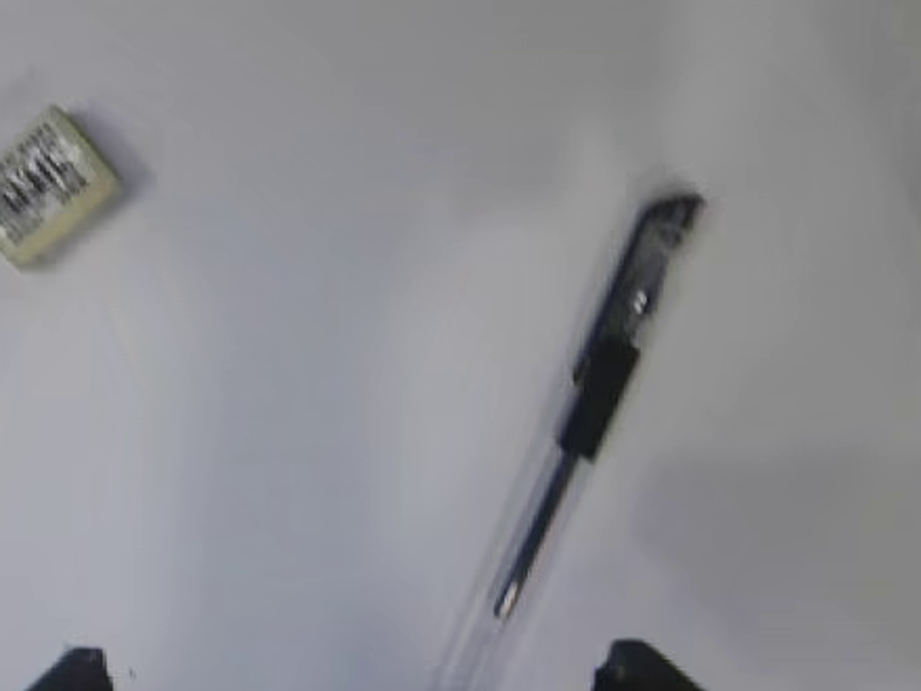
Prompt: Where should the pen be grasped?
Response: Around its black grip, across the barrel.

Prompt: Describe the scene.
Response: A clear pen with a black grip and a capped end lies diagonally on a plain, pale surface. A small cream-colored block with dark printing, which looks like an eraser, sits near the left edge. Dark gripper tips show at the bottom of the view.

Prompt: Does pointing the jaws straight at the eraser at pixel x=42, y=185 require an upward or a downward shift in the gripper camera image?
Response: Up

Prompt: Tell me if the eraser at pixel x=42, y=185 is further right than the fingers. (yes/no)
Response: No

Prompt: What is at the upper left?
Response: A cream block with dark printing, likely an eraser.

